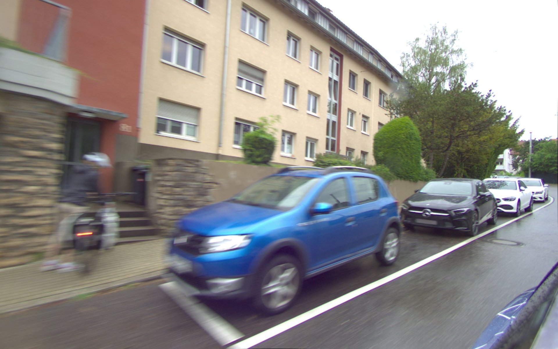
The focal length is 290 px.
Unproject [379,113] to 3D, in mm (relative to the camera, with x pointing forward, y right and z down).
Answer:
(24447, 8876, -4697)

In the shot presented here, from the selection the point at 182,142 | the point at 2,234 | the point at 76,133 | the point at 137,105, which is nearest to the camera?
the point at 2,234

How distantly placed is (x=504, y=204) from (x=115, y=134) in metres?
13.9

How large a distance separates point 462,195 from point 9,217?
9.38 metres

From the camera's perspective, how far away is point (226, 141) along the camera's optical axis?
526 inches

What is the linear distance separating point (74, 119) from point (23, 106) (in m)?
4.39

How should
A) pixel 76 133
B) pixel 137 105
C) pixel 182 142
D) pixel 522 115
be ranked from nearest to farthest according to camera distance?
pixel 76 133 < pixel 137 105 < pixel 182 142 < pixel 522 115

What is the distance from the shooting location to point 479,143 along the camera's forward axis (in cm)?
1799

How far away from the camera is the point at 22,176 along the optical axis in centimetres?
428

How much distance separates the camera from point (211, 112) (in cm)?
1282

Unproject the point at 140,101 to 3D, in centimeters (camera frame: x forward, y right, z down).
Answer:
(1070, -498, -248)

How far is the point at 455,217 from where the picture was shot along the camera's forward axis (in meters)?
7.03

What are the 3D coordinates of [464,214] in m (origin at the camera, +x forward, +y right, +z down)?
(6.98, 4.57, 1.01)

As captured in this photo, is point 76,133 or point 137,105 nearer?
point 76,133

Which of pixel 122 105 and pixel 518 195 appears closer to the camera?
pixel 122 105

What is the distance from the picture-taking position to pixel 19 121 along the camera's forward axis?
14.0ft

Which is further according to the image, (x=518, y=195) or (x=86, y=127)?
(x=518, y=195)

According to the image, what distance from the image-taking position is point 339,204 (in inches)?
168

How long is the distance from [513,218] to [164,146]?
13404 mm

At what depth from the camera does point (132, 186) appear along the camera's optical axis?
818cm

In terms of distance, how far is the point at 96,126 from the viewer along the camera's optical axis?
8.58 metres

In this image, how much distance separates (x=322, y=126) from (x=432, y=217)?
12.1 meters

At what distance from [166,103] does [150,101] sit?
2.32 feet
